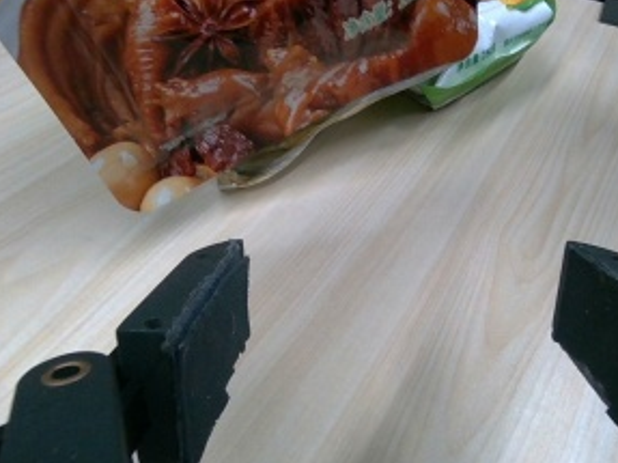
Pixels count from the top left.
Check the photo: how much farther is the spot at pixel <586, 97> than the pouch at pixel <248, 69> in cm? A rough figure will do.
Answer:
About 10 centimeters
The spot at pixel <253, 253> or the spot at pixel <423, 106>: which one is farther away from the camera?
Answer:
The spot at pixel <423, 106>
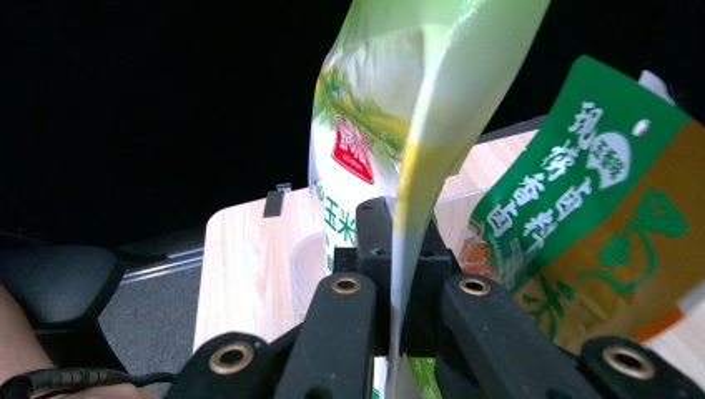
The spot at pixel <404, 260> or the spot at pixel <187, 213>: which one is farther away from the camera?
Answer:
The spot at pixel <187, 213>
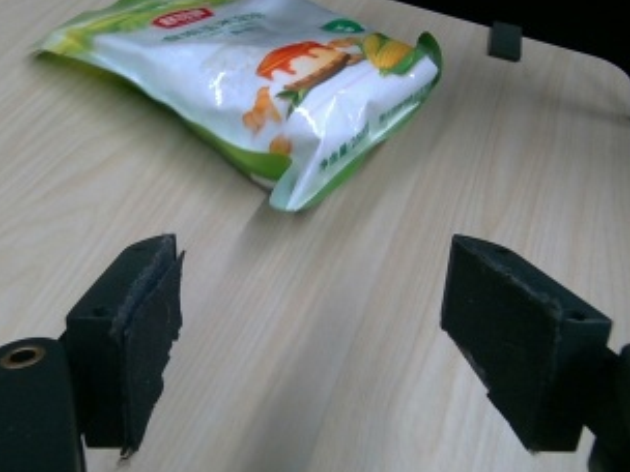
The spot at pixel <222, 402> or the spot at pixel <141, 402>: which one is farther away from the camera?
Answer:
The spot at pixel <222, 402>
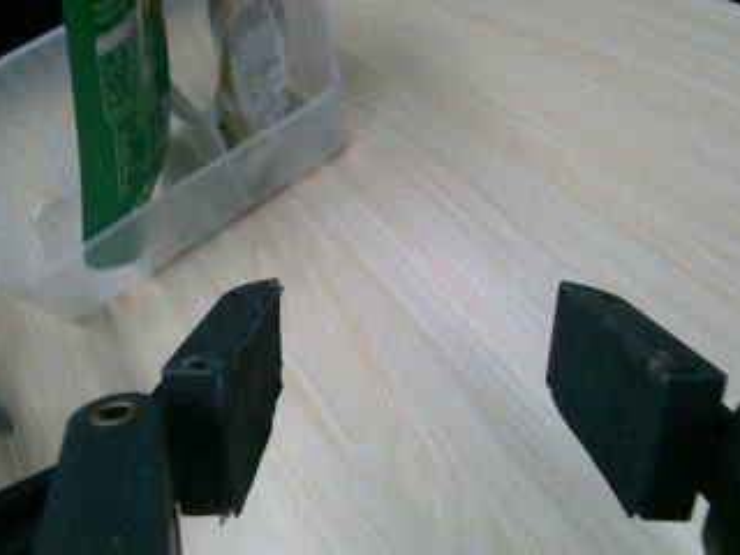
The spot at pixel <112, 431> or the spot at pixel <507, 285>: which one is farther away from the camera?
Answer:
The spot at pixel <507, 285>
